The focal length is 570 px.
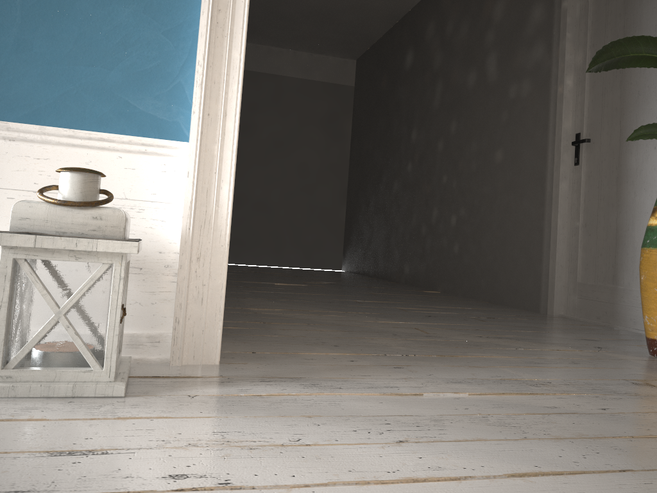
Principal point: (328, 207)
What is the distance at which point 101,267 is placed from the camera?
120 cm

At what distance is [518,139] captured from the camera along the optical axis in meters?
4.09

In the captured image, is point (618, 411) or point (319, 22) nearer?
point (618, 411)

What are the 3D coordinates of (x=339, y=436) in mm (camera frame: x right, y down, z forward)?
(19, 415, 1027)

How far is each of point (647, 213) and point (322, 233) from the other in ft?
16.9

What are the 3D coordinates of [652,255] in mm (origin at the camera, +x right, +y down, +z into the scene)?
(1252, 183, 2192)

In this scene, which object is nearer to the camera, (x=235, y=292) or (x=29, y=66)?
(x=29, y=66)

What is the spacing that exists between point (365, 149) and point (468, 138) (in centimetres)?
268

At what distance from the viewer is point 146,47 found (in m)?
1.55

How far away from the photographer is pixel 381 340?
7.02 feet

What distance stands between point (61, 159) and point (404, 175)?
481 cm

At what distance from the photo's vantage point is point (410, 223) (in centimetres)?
579

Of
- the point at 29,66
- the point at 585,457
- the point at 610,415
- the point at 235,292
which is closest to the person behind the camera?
the point at 585,457

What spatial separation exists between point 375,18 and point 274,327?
514cm

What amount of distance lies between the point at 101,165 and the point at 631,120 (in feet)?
9.62

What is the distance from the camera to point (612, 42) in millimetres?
1772

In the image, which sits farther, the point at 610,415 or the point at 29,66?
the point at 29,66

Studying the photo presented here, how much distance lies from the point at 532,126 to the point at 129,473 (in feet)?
12.1

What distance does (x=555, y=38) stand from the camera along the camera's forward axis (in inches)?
149

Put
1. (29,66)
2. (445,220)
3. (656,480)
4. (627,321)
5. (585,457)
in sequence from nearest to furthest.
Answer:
1. (656,480)
2. (585,457)
3. (29,66)
4. (627,321)
5. (445,220)

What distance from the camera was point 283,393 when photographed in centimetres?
129

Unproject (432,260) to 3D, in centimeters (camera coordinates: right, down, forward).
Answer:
(96, 49, 523)

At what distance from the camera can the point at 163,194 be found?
1.55 meters
